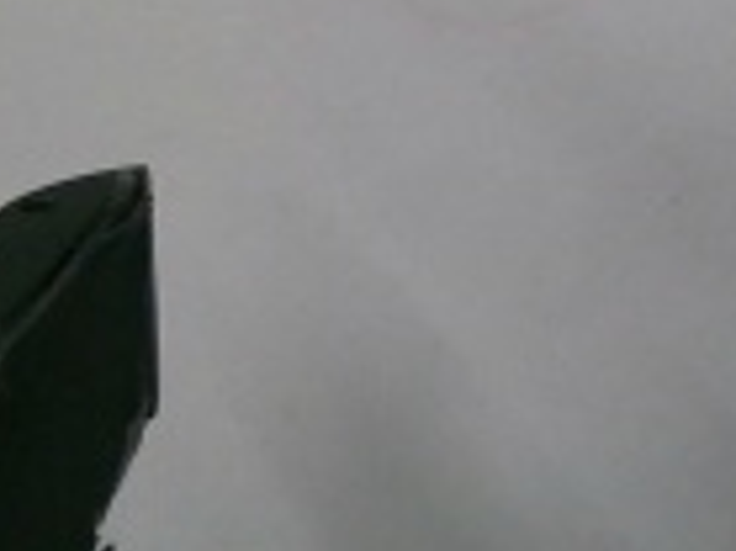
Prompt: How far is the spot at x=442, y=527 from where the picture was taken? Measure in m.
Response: 0.133

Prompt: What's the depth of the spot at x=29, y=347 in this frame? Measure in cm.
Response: 7.3

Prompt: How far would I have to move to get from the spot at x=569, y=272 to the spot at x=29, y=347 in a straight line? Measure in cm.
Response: 8.6

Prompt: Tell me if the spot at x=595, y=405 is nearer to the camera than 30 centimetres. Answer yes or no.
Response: yes

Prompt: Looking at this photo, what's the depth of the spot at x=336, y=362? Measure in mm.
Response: 146

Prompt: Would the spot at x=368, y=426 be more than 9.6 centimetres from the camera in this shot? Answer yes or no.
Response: yes

